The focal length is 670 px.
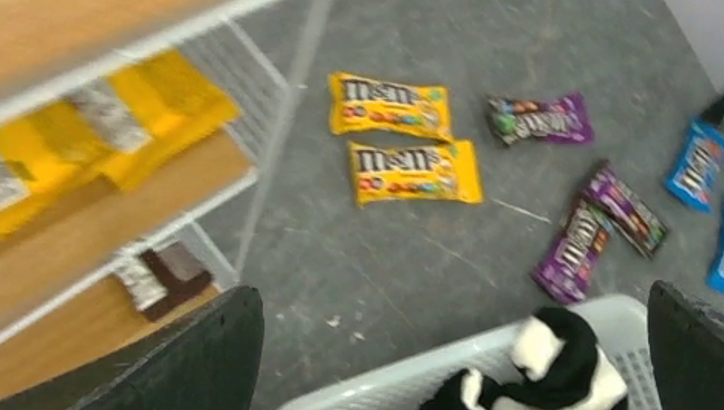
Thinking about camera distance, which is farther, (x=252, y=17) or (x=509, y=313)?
(x=252, y=17)

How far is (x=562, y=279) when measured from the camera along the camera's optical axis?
0.642m

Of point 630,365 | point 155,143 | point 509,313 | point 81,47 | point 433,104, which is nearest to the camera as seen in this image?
point 81,47

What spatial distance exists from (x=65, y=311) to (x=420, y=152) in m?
0.324

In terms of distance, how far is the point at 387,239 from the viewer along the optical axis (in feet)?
2.068

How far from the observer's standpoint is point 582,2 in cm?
82.5

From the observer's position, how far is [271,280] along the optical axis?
58.9 centimetres

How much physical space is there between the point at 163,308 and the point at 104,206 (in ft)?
0.736

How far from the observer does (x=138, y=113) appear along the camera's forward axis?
0.322 metres

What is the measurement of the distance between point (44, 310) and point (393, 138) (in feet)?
1.357

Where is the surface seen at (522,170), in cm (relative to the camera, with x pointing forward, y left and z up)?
(70.0, -17.2, 3.6)

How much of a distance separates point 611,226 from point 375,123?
0.273 meters

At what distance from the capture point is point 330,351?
577mm

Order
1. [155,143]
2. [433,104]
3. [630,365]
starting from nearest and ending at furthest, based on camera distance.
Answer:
[155,143], [630,365], [433,104]

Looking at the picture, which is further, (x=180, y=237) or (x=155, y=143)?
(x=180, y=237)

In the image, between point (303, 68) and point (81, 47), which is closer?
point (81, 47)

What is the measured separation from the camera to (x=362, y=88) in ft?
2.166

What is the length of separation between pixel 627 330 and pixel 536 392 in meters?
0.102

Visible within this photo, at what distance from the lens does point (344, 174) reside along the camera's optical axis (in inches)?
25.36

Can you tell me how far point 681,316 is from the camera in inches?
4.59

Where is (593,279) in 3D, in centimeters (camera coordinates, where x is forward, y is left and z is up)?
(67.2, -24.2, -7.8)

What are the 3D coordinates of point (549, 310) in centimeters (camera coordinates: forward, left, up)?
(51.0, -14.8, -8.3)

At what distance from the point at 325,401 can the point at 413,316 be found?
17.0 cm
